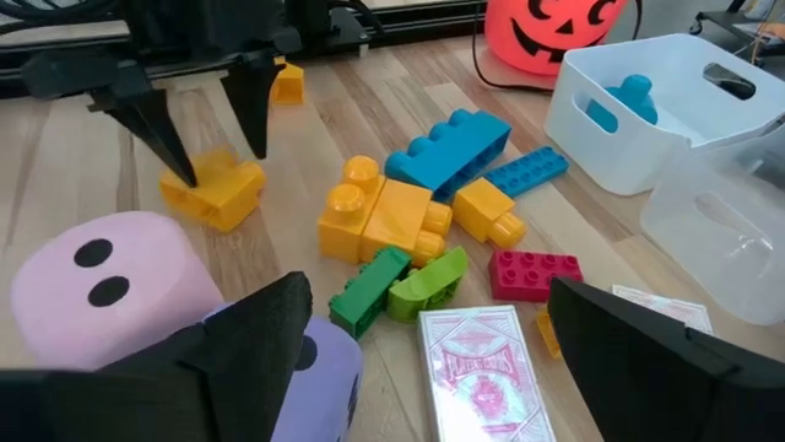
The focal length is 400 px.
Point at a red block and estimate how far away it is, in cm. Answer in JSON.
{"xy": [521, 270], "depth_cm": 29.1}
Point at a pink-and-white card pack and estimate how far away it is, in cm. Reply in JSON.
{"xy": [486, 398], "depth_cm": 23.1}
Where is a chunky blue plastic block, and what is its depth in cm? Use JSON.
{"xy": [445, 158], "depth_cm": 34.7}
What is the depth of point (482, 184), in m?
0.329
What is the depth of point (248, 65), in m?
0.310
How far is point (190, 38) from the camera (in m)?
0.255
